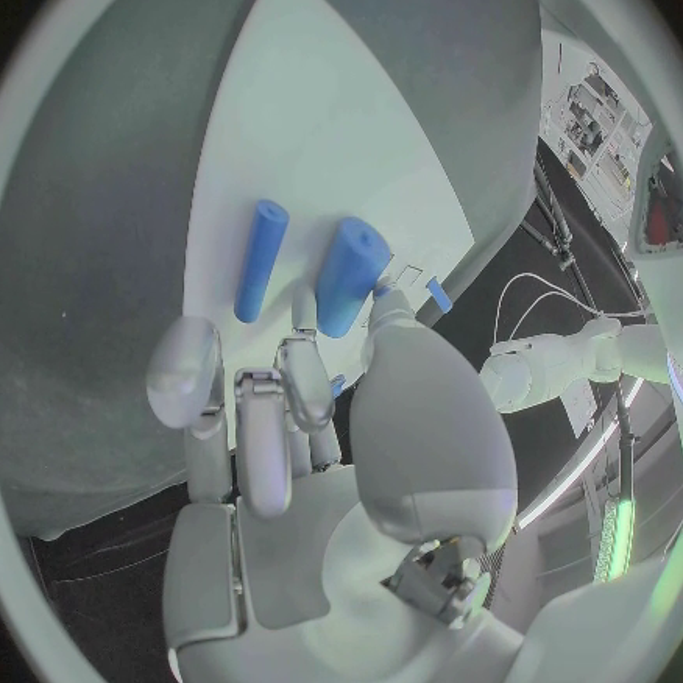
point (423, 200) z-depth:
14.0cm.
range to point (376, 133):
8.1cm.
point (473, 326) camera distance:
66.0cm.
